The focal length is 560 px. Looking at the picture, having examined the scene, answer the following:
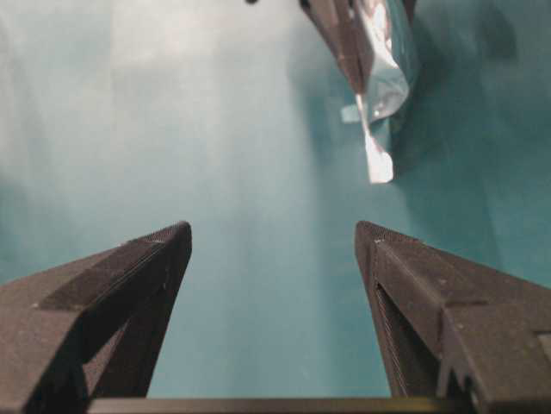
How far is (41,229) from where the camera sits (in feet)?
0.732

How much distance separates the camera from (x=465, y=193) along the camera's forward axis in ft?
0.601

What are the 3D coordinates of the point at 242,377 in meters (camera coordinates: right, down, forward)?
(-0.011, 0.058, 0.199)

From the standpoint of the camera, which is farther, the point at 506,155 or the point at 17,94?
the point at 17,94

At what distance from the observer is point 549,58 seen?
17.0 cm

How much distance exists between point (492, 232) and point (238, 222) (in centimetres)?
8.7

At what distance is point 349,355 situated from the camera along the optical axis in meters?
0.185

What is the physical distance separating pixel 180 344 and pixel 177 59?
0.112 meters

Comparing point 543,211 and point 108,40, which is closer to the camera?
point 543,211

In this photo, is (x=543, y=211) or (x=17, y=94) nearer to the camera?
(x=543, y=211)

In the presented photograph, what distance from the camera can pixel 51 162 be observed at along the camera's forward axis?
0.230 m

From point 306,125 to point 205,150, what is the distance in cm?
4.0

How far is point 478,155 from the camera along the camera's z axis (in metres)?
0.182

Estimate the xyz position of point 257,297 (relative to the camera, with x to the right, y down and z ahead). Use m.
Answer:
(-0.005, 0.030, 0.200)

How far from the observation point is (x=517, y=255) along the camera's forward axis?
172mm

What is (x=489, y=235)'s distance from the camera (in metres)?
0.178

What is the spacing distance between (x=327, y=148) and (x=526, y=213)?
6.9 cm
